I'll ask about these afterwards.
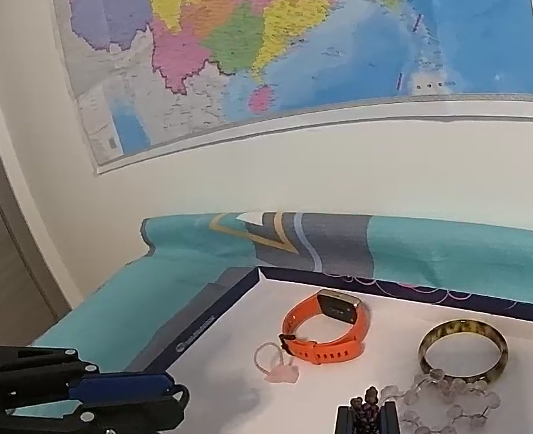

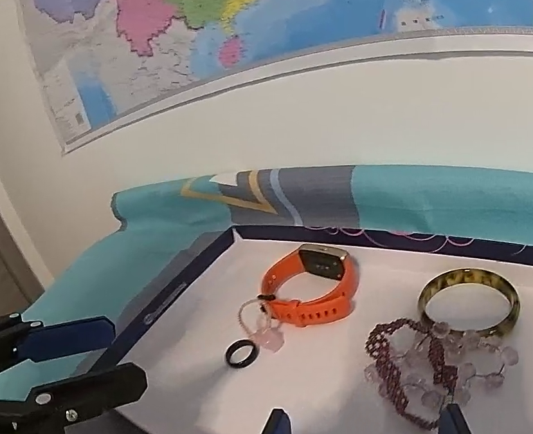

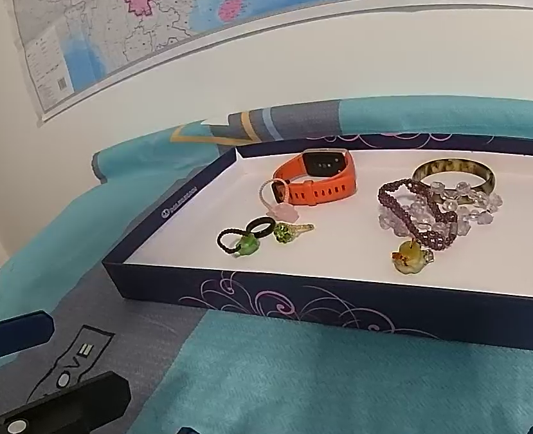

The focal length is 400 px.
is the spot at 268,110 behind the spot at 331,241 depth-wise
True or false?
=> true
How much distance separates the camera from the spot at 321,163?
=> It's about 13.1 in away.
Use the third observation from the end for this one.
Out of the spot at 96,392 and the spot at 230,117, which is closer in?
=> The spot at 96,392.
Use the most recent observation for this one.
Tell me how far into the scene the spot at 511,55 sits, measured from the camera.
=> That's 11.7 in.
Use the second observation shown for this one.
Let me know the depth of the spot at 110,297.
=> Its depth is about 15.6 in.
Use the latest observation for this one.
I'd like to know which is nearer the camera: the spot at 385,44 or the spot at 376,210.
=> Going with the spot at 376,210.
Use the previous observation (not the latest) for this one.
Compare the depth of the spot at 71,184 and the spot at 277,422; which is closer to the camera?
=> Looks like the spot at 277,422.
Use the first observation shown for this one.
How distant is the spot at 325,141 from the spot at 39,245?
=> approx 52.7 in
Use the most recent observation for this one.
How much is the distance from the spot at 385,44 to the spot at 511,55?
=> About 4.8 in apart.
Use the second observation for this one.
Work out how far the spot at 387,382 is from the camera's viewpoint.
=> Around 6.9 in.
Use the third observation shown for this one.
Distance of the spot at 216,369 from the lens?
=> Looks like 7.3 in.
